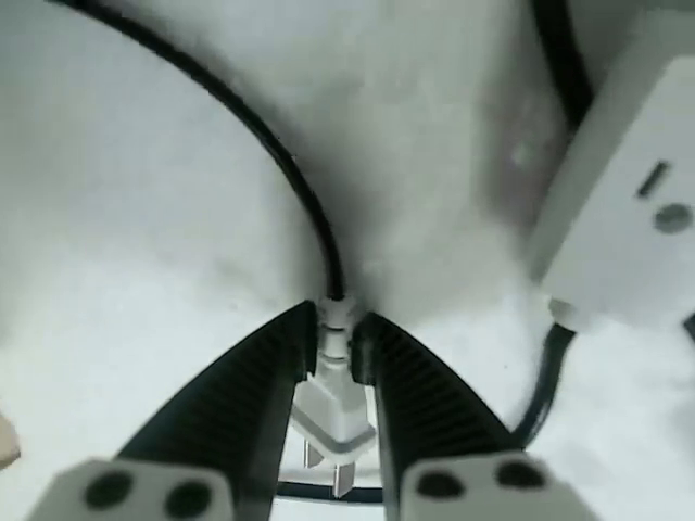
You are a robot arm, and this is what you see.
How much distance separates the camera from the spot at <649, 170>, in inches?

3.0 inches

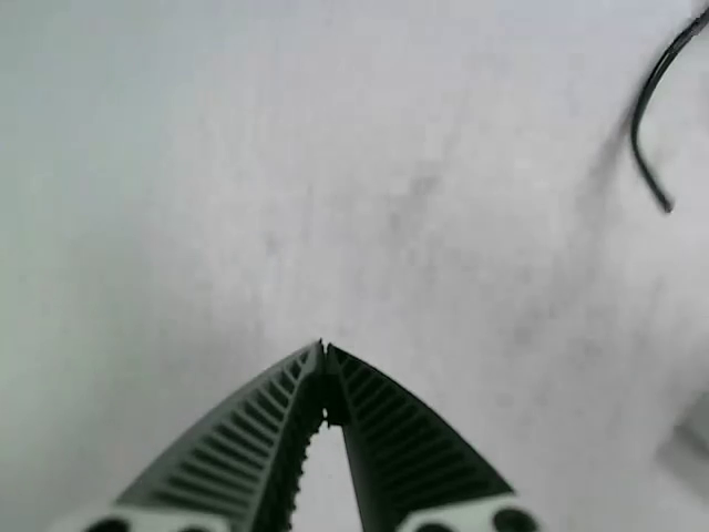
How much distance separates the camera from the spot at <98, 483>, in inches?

7.3 inches

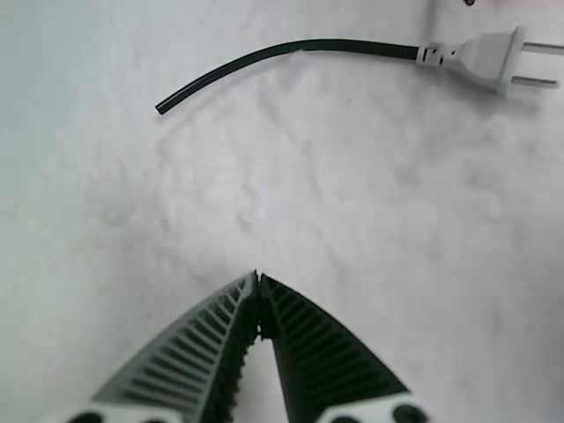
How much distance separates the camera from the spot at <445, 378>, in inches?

5.2 inches

